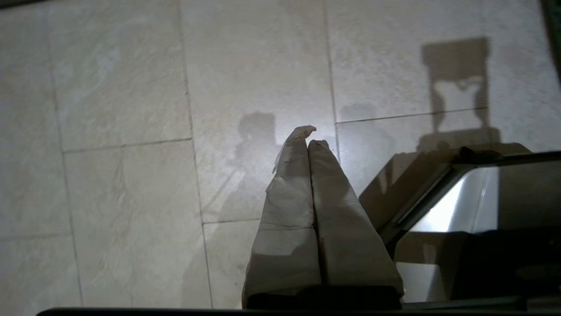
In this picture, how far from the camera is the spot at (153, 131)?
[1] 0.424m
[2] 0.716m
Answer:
[2]
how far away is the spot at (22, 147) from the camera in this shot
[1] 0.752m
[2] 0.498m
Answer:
[1]
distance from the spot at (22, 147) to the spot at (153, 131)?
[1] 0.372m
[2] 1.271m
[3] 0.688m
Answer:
[1]
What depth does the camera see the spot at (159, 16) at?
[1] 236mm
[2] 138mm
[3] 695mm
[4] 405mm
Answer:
[3]
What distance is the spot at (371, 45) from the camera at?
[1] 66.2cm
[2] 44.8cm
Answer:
[1]
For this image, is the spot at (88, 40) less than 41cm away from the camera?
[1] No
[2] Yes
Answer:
[1]
